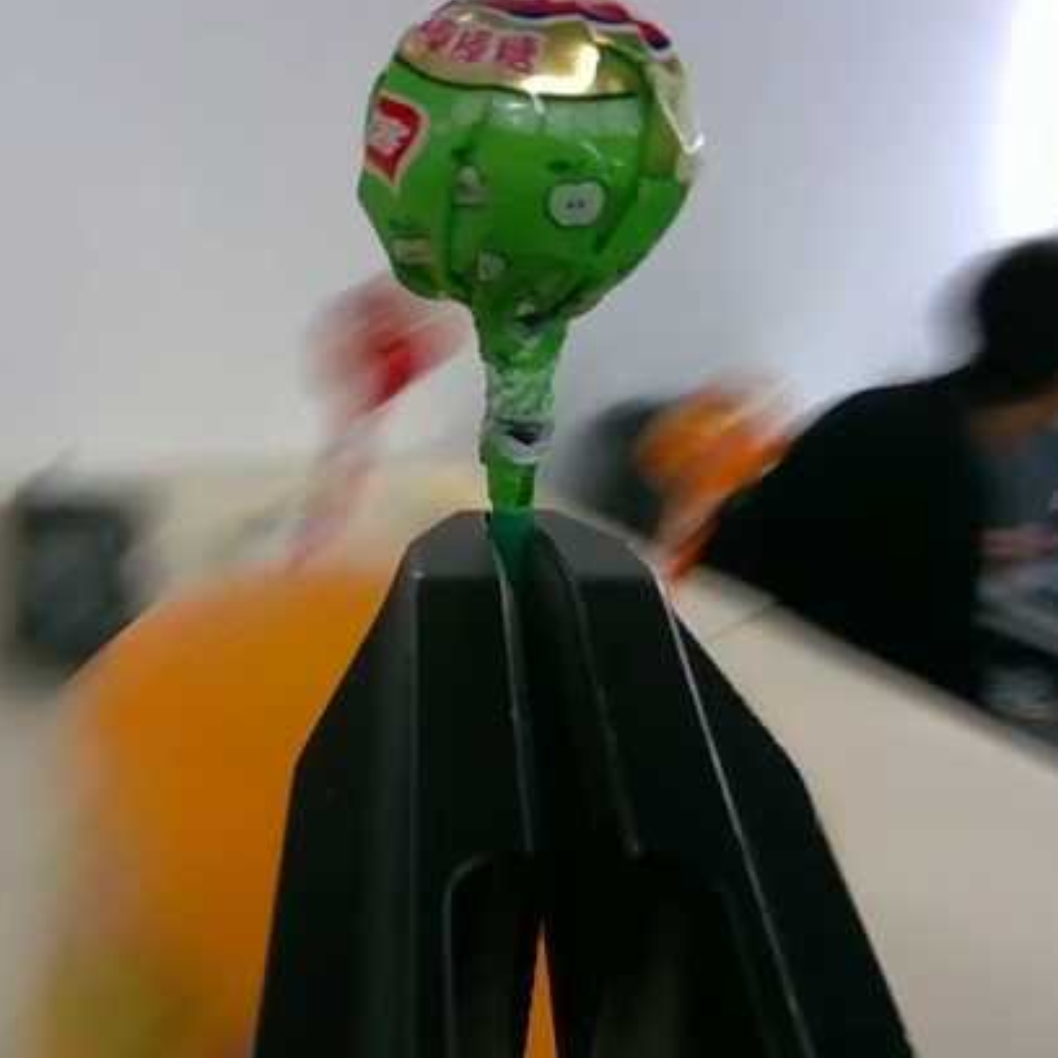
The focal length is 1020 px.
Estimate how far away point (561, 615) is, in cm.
7.6
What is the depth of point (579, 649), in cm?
7.0
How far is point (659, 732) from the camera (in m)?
0.064
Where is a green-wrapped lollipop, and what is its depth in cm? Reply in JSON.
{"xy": [532, 138], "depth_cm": 9.0}
